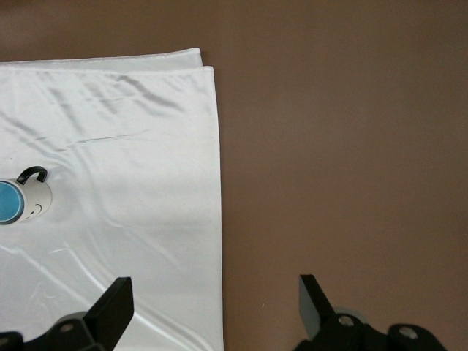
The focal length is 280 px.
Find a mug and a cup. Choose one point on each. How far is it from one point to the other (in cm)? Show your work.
Mug: at (35, 199), depth ~ 58.1 cm
Cup: at (6, 203), depth ~ 53.0 cm
Offset across the image ~ 1.8 cm
Depth offset = 58.1 - 53.0 = 5.1 cm
Straight-line distance = sqrt(offset across the image**2 + depth offset**2) = sqrt(1.8**2 + 5.1**2) = 5.4 cm
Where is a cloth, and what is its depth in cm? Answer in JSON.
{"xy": [131, 147], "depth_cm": 61.2}
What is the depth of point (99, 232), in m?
0.631
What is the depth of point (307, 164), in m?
0.611
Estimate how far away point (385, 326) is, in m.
0.644
